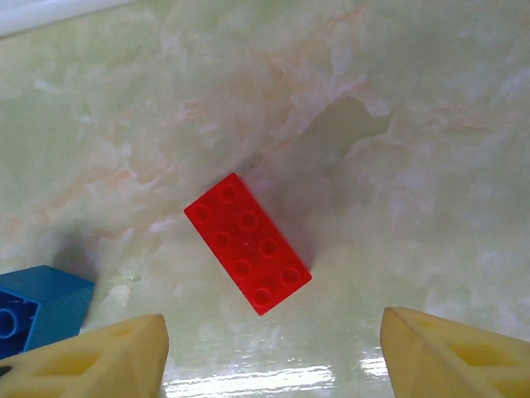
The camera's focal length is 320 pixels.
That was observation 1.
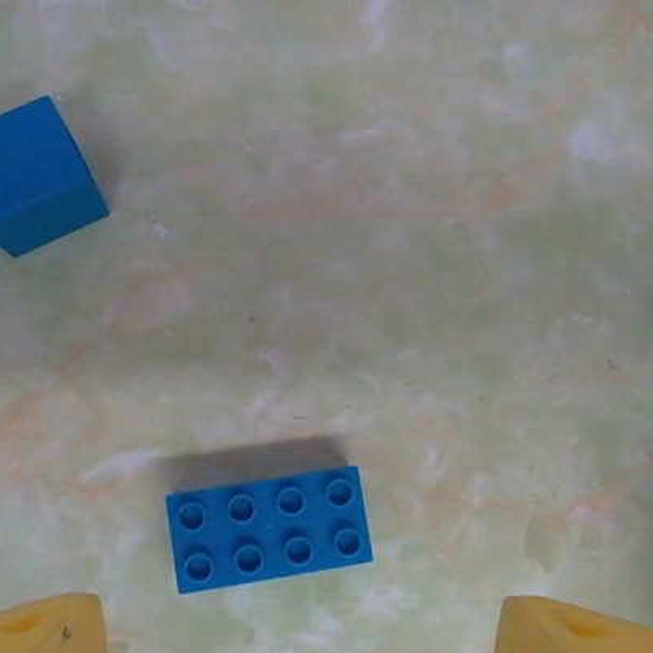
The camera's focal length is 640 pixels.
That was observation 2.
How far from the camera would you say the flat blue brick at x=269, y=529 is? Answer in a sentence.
From the viewpoint of this photo, the flat blue brick at x=269, y=529 is 20.6 cm away.
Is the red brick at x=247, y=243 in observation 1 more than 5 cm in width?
No.
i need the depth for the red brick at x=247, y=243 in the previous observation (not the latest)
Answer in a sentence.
The camera sees the red brick at x=247, y=243 in the previous observation (not the latest) at a depth of 15.4 cm.
